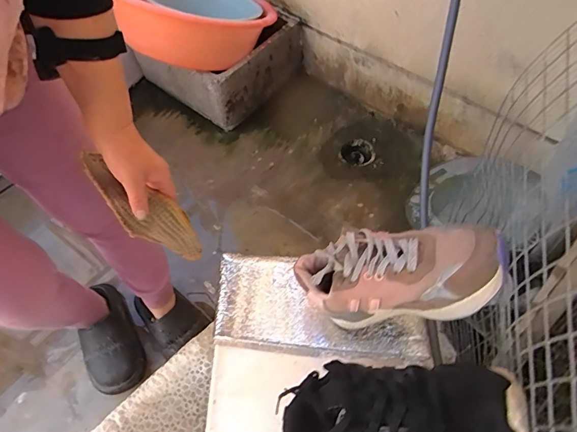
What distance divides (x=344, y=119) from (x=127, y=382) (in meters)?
0.984

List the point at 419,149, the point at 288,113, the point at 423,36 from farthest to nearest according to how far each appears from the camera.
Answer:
the point at 288,113 > the point at 419,149 > the point at 423,36

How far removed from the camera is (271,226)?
1073 millimetres

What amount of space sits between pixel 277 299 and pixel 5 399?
0.766 meters

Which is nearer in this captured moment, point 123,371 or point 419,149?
point 123,371

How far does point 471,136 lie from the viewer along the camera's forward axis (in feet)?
3.479

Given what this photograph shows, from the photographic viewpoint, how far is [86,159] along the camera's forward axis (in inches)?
20.06

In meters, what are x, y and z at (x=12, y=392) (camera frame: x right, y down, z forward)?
(-0.620, 0.397, 0.892)

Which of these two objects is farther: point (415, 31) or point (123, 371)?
point (415, 31)

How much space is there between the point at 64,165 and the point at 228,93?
2.217 feet

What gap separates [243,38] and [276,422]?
2.987 ft

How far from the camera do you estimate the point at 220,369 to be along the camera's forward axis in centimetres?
50.1

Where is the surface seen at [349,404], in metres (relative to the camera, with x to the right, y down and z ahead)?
(0.055, 0.168, 0.352)

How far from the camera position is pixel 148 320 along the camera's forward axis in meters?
0.906

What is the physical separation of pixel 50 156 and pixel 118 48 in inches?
8.46

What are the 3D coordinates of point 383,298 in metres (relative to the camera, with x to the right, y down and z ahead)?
(0.095, 0.083, 0.396)

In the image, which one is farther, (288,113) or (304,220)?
(288,113)

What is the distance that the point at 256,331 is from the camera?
0.525m

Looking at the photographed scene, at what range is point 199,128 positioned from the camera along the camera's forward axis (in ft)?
4.261

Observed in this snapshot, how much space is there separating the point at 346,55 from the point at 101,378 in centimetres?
107.8

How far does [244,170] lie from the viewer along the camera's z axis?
1192 mm

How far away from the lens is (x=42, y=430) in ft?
2.803

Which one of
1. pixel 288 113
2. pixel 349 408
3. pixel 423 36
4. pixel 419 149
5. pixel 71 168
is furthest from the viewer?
pixel 288 113
